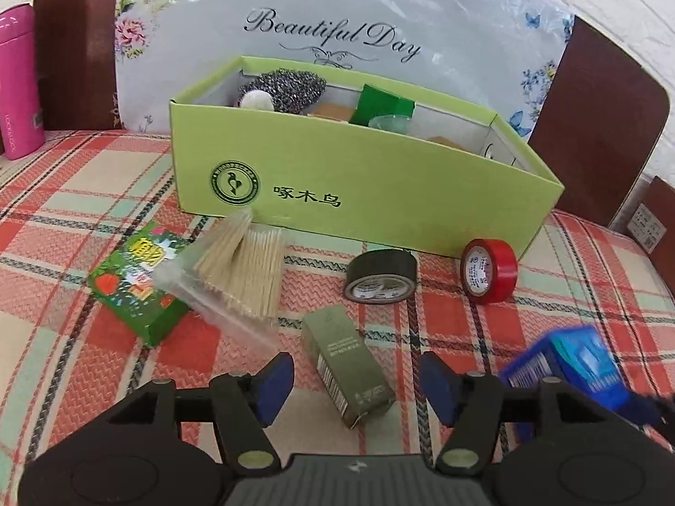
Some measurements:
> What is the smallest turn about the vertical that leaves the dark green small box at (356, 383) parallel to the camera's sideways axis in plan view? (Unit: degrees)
~64 deg.
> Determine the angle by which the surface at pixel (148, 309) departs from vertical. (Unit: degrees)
~88 deg.
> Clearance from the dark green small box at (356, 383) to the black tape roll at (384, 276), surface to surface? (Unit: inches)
~1 inch.
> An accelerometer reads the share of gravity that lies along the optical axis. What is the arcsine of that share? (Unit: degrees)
~43 deg.
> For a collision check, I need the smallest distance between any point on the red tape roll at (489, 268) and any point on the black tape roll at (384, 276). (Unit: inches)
~2 inches.
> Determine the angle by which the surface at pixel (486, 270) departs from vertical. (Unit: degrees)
~3 deg.
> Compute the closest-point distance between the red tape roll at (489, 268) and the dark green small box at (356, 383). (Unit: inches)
~4 inches.
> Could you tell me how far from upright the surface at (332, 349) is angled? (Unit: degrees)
~85 deg.
